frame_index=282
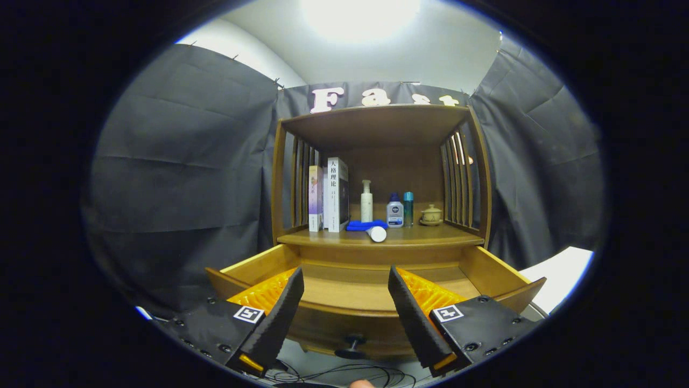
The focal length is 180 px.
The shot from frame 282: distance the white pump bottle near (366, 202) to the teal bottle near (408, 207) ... 15.2 centimeters
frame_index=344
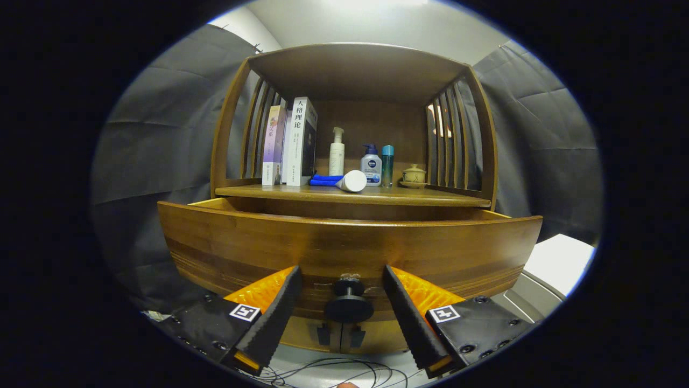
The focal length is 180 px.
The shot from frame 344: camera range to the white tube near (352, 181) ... 28.3 centimeters
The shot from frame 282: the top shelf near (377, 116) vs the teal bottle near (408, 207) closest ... the top shelf
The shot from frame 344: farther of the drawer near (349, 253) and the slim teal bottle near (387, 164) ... the slim teal bottle
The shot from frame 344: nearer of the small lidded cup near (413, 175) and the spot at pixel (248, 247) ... the spot at pixel (248, 247)
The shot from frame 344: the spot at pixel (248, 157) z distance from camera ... 40.2 centimeters
